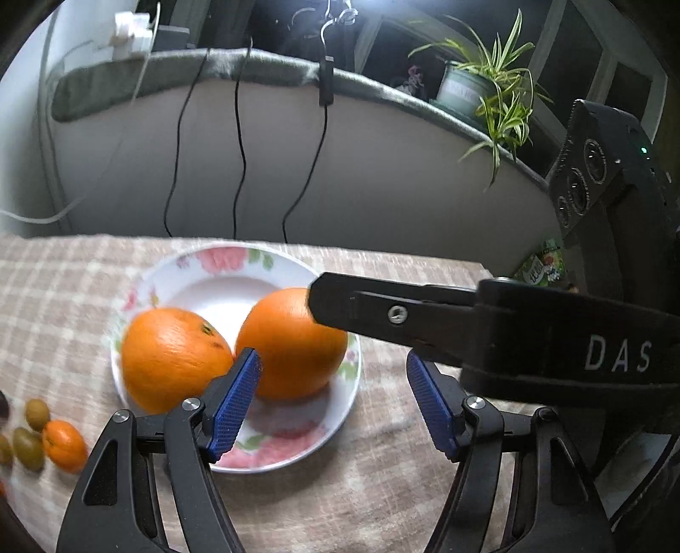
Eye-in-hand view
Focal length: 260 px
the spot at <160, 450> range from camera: 6 cm
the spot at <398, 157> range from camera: 36 cm
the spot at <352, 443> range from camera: 16 cm
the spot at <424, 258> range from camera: 36 cm
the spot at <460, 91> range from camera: 34 cm
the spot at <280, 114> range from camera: 29 cm
